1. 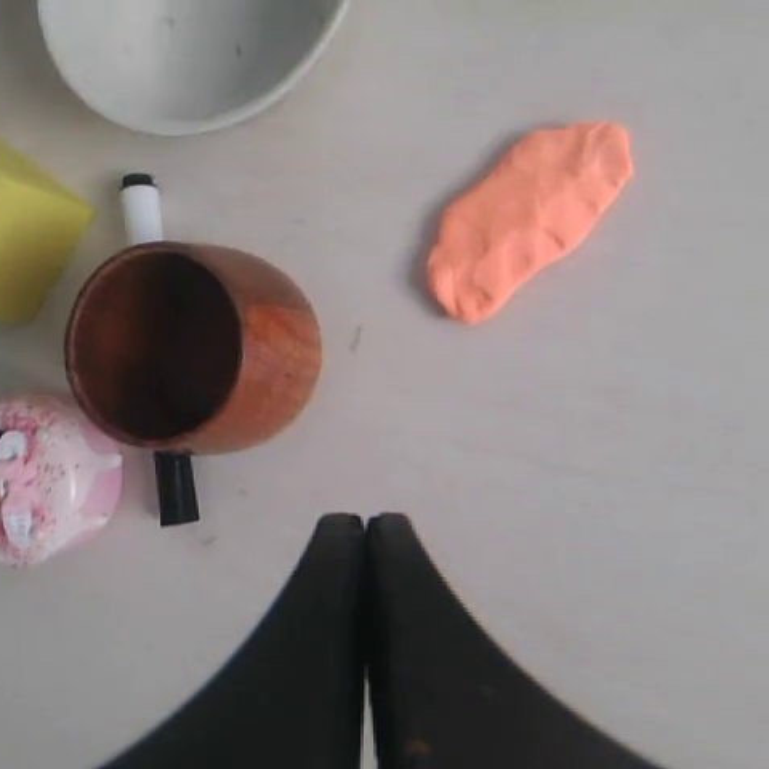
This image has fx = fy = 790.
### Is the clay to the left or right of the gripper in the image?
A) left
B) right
B)

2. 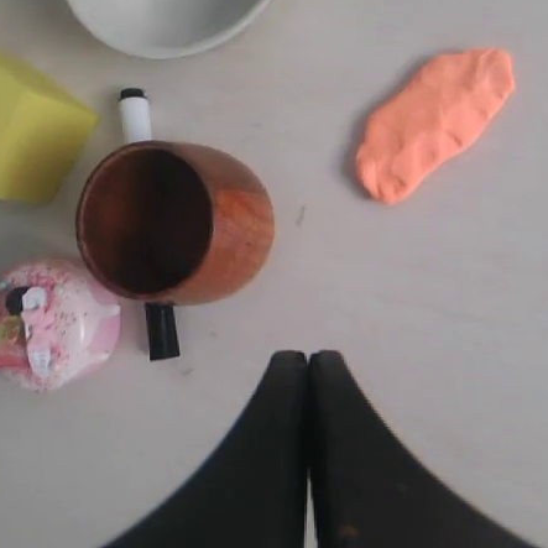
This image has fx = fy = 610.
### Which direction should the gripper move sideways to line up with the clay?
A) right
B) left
A)

